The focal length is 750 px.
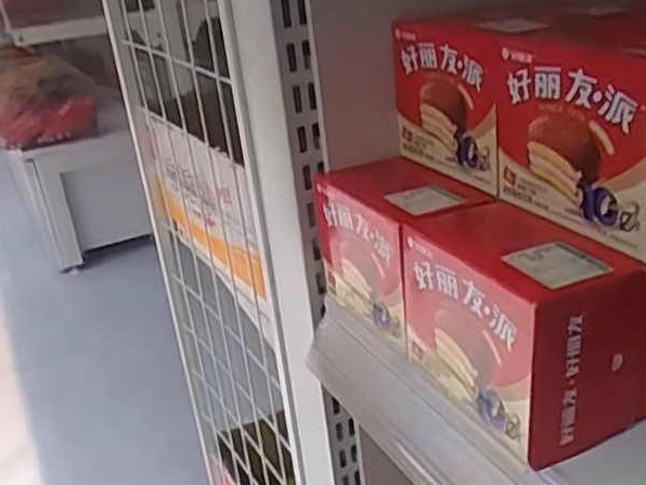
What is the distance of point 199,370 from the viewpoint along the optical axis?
902 mm

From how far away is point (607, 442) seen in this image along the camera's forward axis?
0.347 m

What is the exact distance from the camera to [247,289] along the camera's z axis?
0.664 m

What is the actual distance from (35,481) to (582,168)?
1.263 meters

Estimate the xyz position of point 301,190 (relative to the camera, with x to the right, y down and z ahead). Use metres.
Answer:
(-0.013, -0.034, 0.493)

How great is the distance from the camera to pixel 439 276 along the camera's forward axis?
365 millimetres

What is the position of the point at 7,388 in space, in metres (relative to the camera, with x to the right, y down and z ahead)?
(-0.656, 0.305, 1.600)

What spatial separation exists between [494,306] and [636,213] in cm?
7.4

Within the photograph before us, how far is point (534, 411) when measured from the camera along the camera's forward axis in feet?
1.042

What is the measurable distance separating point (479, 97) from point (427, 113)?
0.174 ft

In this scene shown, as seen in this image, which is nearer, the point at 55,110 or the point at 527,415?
the point at 527,415

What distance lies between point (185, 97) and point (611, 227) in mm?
590

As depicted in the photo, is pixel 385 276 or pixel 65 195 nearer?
pixel 385 276

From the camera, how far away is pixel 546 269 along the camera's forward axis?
323mm

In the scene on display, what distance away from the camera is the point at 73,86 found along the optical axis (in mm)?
1813

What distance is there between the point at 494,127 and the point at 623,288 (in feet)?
0.412

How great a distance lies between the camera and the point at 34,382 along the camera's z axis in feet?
5.091

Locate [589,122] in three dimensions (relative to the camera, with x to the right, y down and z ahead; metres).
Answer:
(0.119, -0.054, 0.331)

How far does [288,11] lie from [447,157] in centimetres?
13.1

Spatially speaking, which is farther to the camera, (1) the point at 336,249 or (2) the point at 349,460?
(2) the point at 349,460

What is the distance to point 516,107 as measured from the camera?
37.7 centimetres

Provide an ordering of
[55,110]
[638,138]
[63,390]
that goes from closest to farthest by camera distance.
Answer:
[638,138] → [63,390] → [55,110]

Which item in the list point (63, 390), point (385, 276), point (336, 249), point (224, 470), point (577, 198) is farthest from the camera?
point (63, 390)
